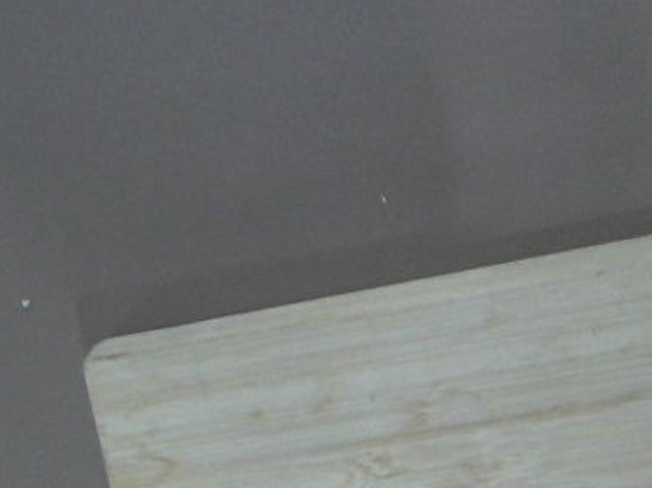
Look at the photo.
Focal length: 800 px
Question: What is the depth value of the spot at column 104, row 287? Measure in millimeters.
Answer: About 235 mm

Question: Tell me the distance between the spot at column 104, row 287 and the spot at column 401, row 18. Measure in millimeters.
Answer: About 117 mm

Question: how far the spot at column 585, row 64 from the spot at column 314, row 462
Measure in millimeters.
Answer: About 134 mm

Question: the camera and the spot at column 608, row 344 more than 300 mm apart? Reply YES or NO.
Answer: NO

